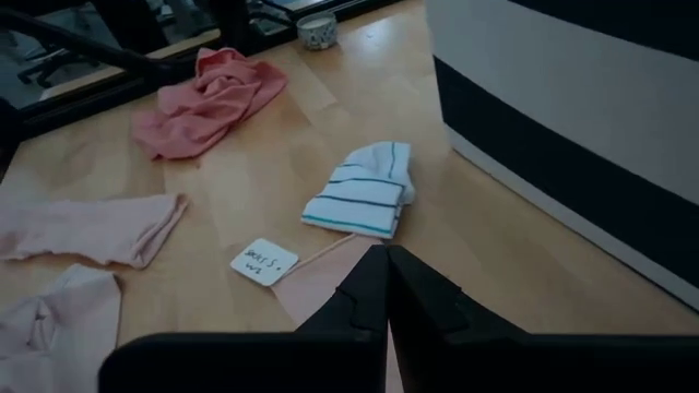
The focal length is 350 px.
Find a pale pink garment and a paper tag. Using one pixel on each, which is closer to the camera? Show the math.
Pale pink garment: pixel (204, 105), depth: about 41.1 cm
Paper tag: pixel (263, 262), depth: about 28.1 cm
Comparison: 28.1 < 41.1
Closer to the camera: paper tag
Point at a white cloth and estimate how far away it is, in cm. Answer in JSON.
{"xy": [363, 198], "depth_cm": 28.5}
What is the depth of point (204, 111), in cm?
41.6
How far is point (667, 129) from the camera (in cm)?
15.4
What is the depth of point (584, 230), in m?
0.239
